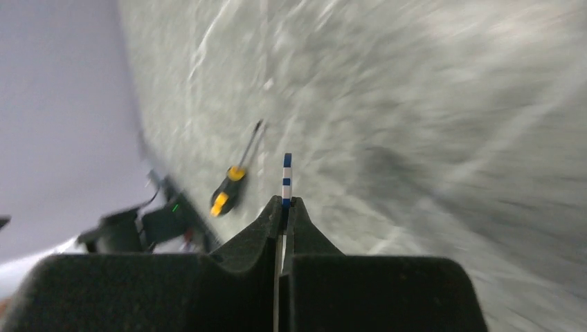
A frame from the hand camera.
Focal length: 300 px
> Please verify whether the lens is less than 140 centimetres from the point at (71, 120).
Yes.
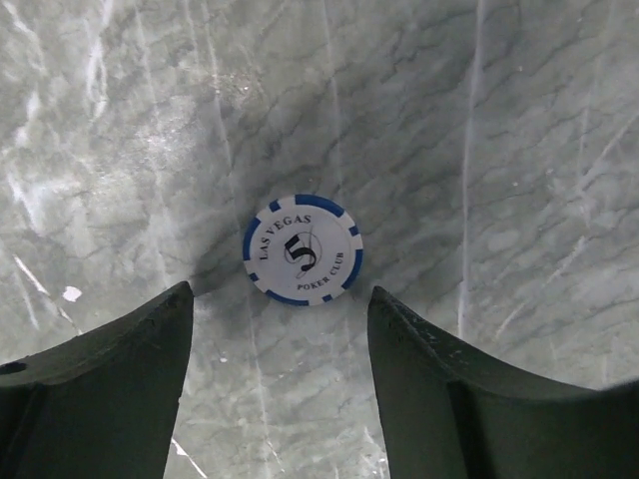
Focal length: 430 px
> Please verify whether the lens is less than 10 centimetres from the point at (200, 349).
No.
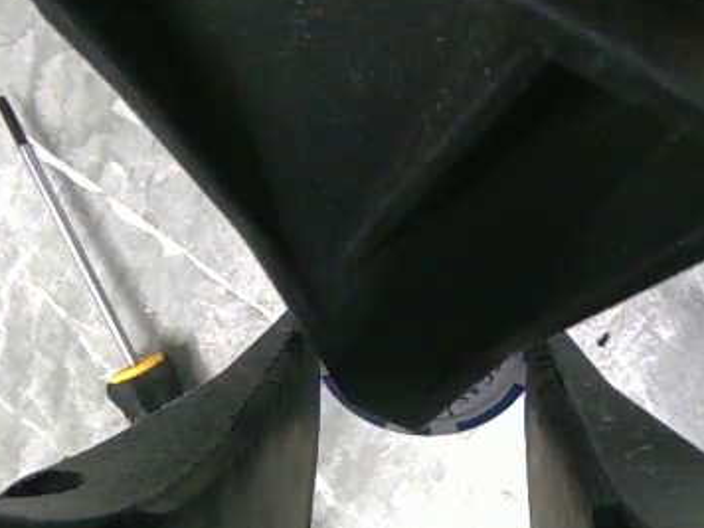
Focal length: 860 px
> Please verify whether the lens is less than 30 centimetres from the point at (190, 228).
Yes.
